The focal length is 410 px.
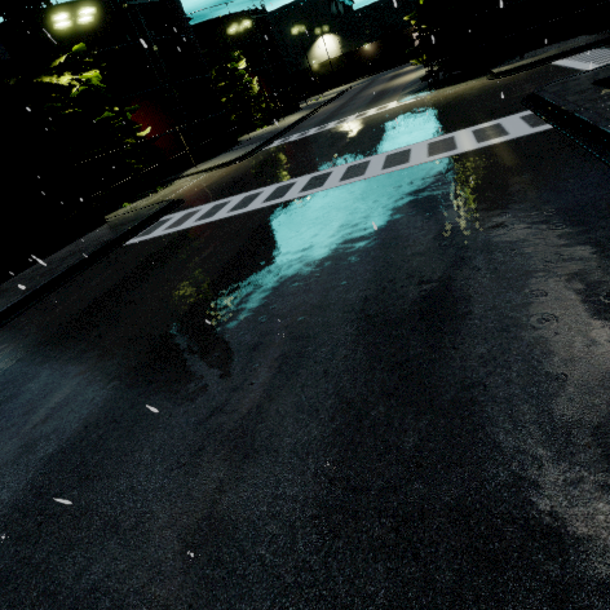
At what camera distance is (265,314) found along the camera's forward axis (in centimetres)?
682

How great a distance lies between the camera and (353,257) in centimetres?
747

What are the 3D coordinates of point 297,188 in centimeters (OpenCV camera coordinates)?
(-22, -406, 1390)

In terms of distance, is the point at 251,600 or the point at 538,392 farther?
the point at 538,392

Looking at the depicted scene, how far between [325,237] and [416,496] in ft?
20.8

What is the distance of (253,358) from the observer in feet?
19.2

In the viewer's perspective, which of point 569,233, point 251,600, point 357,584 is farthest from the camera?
point 569,233

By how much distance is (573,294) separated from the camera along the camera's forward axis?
179 inches

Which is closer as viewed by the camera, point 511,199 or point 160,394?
point 160,394

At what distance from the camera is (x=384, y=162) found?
12838 millimetres

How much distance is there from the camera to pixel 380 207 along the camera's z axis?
30.5ft

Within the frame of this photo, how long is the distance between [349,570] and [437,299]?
3.37m

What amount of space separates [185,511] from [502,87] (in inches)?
798

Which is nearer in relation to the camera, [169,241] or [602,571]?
[602,571]

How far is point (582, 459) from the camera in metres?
3.06

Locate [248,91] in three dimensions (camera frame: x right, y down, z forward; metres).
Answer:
(-6.10, -23.52, 43.59)

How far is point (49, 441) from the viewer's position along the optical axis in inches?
235

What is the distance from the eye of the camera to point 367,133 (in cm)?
1870

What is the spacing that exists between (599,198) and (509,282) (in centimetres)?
259

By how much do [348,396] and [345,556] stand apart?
1.61 metres

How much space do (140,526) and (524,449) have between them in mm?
3470

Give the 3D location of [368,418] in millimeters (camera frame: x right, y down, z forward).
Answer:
(642, 1092, 4171)

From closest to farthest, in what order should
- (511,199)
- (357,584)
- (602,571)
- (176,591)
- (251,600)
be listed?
(602,571) < (357,584) < (251,600) < (176,591) < (511,199)
